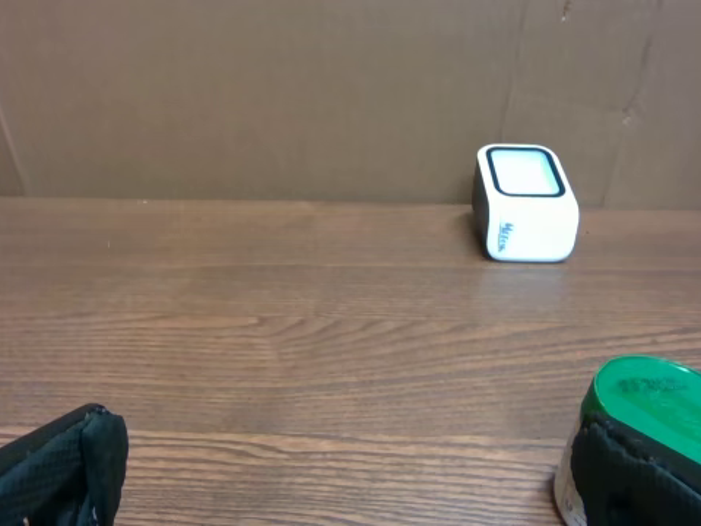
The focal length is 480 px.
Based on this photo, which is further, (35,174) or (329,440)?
(35,174)

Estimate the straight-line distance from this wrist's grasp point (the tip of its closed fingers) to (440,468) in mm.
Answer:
215

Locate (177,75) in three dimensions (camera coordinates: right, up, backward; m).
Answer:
(-0.215, 0.233, -0.585)

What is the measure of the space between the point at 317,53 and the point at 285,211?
0.630ft

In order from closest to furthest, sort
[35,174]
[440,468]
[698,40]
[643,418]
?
[643,418] < [440,468] < [698,40] < [35,174]

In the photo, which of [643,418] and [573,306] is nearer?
[643,418]

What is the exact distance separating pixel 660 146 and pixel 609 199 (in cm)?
8.3

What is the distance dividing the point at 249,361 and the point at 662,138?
559 millimetres

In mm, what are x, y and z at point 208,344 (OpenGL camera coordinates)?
(-113, -64, -375)

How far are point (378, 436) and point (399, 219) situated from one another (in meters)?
0.327

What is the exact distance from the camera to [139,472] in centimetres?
27.5

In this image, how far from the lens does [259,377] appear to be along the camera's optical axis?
1.133 ft

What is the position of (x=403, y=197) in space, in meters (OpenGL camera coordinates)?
(0.072, 0.088, -0.647)

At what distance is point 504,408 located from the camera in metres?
0.324

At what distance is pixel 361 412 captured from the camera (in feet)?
1.045

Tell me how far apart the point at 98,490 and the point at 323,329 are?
12.08 inches

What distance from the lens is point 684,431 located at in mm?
205

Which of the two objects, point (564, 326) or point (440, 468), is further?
point (564, 326)

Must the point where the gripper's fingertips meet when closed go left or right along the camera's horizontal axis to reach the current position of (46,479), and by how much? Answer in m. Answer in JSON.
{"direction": "left", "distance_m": 0.046}

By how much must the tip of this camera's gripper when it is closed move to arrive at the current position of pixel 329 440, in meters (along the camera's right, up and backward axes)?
(-0.011, -0.078, -0.203)

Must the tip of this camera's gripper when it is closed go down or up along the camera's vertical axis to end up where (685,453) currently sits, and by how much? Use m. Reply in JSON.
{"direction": "down", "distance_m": 0.044}

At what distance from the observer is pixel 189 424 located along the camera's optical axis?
307 millimetres

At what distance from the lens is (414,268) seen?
0.482 metres

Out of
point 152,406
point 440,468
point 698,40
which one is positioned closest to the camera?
point 440,468

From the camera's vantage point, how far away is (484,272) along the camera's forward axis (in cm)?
47.9

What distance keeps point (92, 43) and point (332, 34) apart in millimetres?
296

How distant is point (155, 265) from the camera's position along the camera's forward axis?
0.481 m
